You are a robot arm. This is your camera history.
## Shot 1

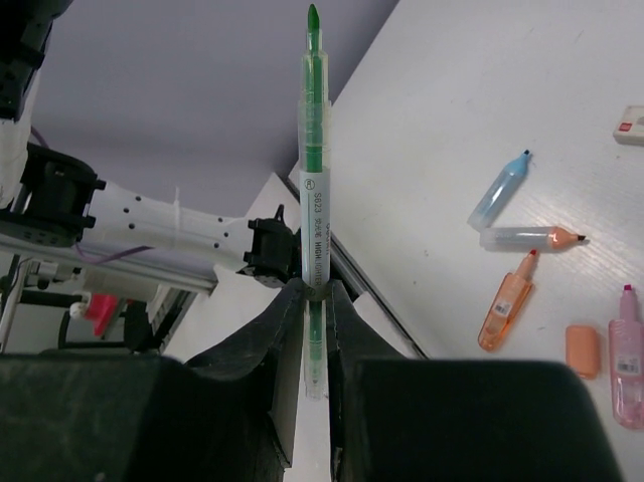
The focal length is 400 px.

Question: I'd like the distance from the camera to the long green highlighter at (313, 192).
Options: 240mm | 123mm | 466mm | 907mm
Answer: 123mm

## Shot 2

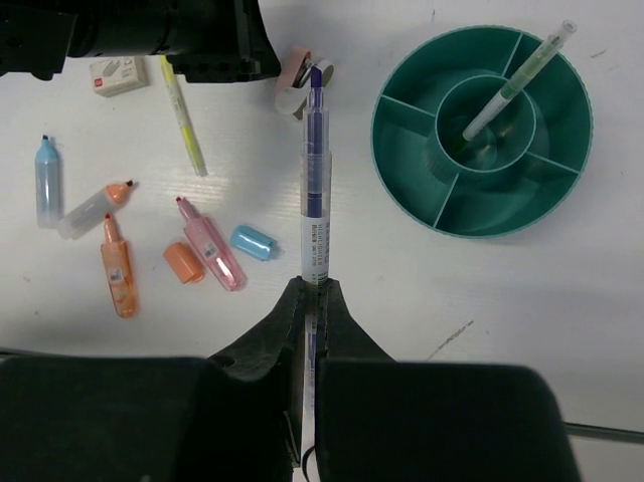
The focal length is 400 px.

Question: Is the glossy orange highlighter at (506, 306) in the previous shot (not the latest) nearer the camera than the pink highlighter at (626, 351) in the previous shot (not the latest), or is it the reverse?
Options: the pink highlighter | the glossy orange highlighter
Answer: the pink highlighter

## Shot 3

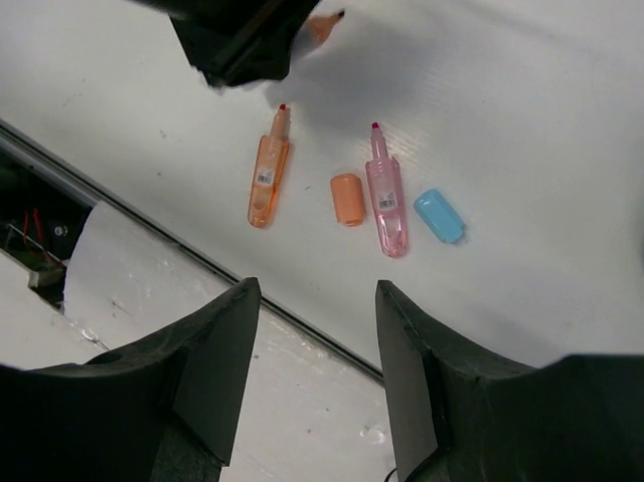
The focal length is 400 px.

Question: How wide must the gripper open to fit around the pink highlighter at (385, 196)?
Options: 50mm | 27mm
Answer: 27mm

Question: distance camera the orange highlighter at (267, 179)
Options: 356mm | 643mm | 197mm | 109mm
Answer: 356mm

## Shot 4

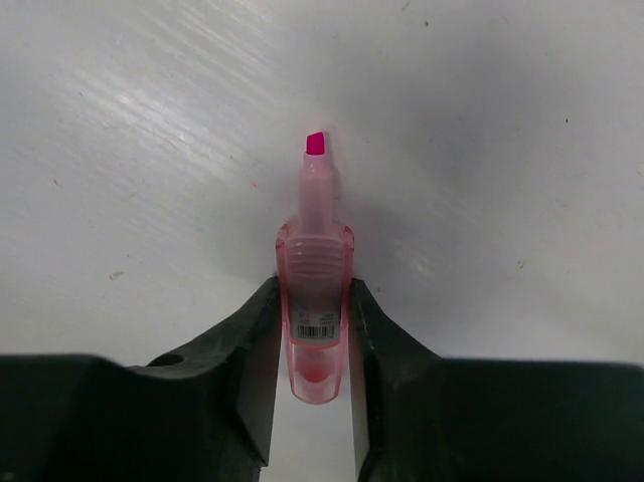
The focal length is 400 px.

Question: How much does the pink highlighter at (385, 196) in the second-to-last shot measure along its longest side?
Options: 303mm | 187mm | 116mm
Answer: 116mm

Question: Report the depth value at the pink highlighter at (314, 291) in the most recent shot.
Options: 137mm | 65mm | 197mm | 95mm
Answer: 137mm

